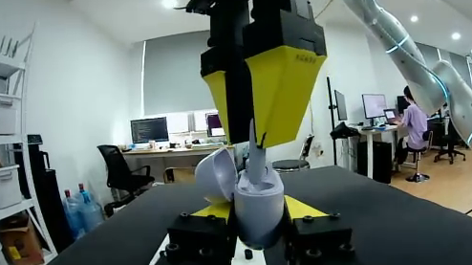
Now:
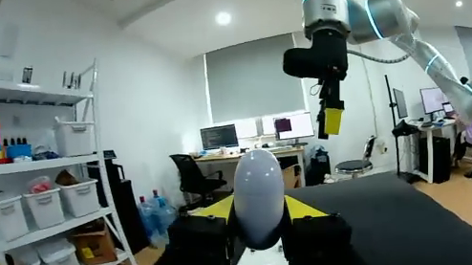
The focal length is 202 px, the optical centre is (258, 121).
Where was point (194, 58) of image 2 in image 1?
[133, 45]
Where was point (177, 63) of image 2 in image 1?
[115, 48]
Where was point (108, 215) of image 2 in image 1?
[31, 209]
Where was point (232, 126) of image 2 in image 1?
[164, 120]
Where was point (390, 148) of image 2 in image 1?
[326, 151]
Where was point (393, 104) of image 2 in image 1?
[332, 106]
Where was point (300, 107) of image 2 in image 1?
hidden
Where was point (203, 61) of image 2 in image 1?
[143, 49]
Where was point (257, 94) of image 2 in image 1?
[192, 87]
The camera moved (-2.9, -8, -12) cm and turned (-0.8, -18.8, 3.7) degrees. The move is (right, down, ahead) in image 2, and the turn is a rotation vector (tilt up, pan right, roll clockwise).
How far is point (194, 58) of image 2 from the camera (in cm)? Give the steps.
Match in image 1: (133, 45)
Lens distortion: too large to triangulate
Depth ~ 342.0 cm
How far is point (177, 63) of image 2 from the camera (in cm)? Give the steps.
Match in image 1: (115, 48)
Lens distortion: too large to triangulate
Depth ~ 299.9 cm
